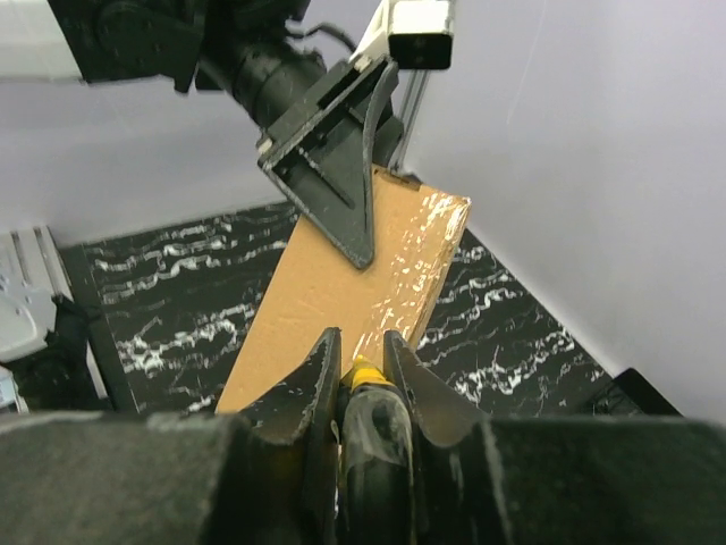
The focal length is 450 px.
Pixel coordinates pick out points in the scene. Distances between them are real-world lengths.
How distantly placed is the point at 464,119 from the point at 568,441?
3.097 feet

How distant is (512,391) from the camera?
28.18 inches

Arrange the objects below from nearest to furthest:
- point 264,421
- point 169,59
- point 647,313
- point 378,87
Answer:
1. point 264,421
2. point 378,87
3. point 169,59
4. point 647,313

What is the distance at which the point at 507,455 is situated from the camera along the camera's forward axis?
32 mm

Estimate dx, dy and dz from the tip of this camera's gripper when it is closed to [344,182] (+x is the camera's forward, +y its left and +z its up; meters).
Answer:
(0.116, 0.012, 0.076)

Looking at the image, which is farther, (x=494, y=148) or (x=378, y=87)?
(x=494, y=148)

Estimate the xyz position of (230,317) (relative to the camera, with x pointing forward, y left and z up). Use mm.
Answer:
(687, 212, -62)

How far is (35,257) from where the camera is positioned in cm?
67.9

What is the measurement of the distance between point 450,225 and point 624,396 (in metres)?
0.646

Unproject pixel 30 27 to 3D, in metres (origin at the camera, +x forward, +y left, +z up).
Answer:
(0.247, 0.189, 0.140)

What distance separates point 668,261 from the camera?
0.663m

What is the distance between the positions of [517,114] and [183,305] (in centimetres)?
65.9

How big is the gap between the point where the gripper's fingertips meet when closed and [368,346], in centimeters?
11.3

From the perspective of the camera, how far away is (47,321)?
0.442 m

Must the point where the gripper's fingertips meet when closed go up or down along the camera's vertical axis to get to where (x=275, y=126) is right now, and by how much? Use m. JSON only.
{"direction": "up", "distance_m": 0.108}

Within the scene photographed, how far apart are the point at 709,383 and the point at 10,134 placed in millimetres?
1075

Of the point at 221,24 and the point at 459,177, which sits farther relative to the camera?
the point at 459,177

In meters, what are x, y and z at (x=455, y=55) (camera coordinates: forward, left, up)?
(0.867, -0.173, 0.436)

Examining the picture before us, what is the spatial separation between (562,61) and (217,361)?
2.309 ft

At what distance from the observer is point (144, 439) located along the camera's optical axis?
33 mm

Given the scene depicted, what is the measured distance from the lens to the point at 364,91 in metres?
0.269

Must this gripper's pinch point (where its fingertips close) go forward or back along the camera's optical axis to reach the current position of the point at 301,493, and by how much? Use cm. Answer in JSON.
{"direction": "back", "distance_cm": 9.4}

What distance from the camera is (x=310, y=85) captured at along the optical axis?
0.284m

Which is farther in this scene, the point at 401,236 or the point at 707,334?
the point at 707,334

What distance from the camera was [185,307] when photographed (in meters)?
0.682

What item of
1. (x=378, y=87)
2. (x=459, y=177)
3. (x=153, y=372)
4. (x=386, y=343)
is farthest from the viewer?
(x=459, y=177)

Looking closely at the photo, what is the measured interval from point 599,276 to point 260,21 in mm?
689
